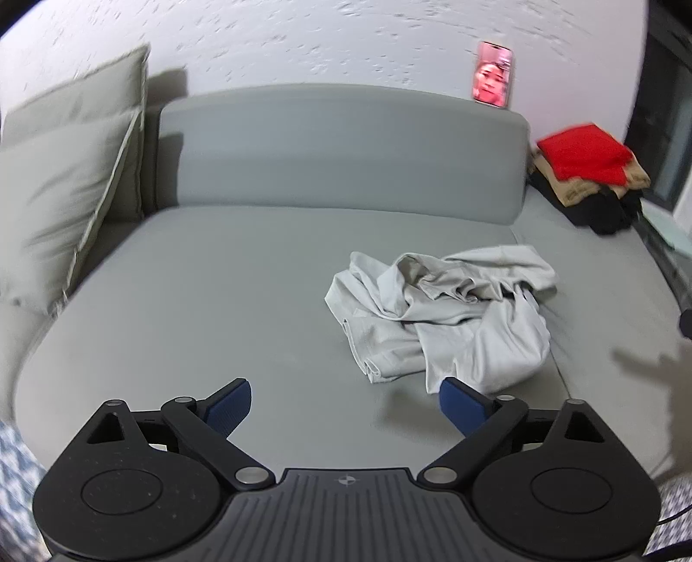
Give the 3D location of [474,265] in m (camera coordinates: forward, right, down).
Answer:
(0.402, 0.164, -0.055)

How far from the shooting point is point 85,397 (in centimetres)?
29.1

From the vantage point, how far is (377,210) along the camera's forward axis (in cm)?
61.2

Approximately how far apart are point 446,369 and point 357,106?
0.530m

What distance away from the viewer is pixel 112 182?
491 mm

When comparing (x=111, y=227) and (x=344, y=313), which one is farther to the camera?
(x=111, y=227)

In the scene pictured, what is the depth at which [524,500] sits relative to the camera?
48 millimetres

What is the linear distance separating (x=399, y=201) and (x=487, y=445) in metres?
0.611

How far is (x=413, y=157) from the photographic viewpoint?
0.590m

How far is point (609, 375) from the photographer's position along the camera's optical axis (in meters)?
0.314

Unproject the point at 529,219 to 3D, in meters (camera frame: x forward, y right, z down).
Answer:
(0.575, 0.369, -0.179)

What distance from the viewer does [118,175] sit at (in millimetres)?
503

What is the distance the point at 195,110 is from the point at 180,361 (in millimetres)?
589

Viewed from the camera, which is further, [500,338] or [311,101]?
[311,101]

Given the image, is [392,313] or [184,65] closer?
[392,313]

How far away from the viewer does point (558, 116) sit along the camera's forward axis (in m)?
0.573

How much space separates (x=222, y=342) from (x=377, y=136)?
48.3 centimetres

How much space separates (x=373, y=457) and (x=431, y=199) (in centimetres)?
51.6

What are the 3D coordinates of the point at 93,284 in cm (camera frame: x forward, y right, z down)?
(45.6, -46.8, -4.1)

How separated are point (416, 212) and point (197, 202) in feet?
1.603

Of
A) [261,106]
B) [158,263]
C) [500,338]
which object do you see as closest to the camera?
[500,338]

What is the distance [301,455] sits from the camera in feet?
0.888

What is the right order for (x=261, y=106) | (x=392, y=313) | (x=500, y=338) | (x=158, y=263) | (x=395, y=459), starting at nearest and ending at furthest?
(x=395, y=459), (x=500, y=338), (x=392, y=313), (x=158, y=263), (x=261, y=106)
